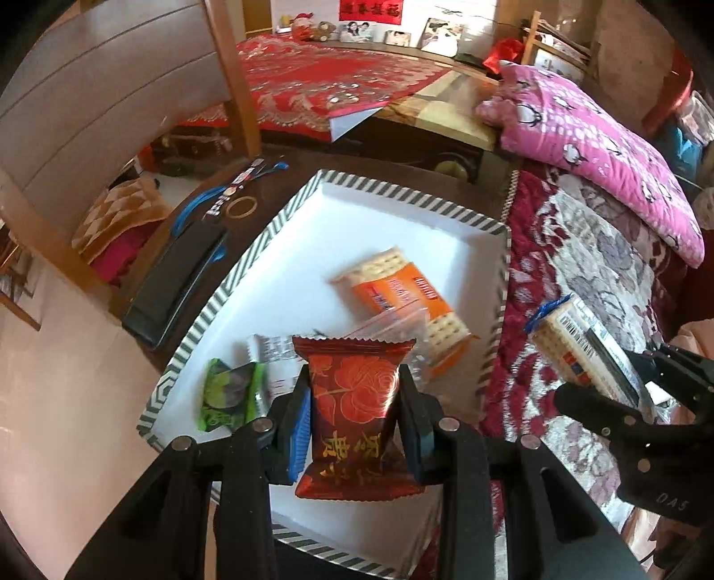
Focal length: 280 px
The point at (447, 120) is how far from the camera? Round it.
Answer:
Approximately 18 in.
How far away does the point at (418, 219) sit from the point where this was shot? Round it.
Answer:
About 12 in from the camera.
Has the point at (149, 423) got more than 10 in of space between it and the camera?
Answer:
no
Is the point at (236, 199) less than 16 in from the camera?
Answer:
yes
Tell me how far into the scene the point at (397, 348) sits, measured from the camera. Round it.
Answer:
About 4 in from the camera.
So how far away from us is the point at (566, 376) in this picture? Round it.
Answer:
4 in.
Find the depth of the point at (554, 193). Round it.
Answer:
Approximately 13 in.
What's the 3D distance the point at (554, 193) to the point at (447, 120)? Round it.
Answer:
10 in or so.
